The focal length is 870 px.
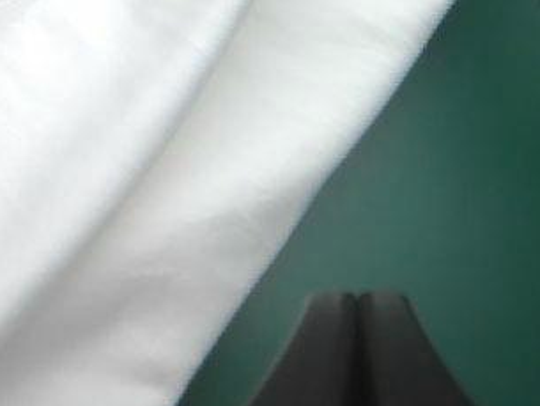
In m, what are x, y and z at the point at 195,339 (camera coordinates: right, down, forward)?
(-0.021, 0.039, 0.261)

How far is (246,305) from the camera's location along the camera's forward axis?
0.27 m

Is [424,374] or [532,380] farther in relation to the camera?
[532,380]

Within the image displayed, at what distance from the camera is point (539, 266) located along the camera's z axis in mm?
281

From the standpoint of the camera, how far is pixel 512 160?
284mm

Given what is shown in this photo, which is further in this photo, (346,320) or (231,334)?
(231,334)

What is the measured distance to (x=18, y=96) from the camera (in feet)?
0.85

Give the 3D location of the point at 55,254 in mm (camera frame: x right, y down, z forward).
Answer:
(-59, 14, 252)

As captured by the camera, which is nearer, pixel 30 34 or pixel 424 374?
pixel 424 374

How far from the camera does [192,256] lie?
0.26m

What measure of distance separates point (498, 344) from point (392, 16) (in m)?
0.11

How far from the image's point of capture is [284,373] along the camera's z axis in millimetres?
95

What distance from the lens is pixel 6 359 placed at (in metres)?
0.25

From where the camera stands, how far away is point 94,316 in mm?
258

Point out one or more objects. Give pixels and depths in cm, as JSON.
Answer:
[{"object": "T-shirt", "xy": [62, 135], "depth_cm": 25.7}]

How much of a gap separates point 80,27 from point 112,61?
0.01 meters

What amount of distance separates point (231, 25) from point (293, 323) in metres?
0.09

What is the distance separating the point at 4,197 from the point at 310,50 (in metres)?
0.10
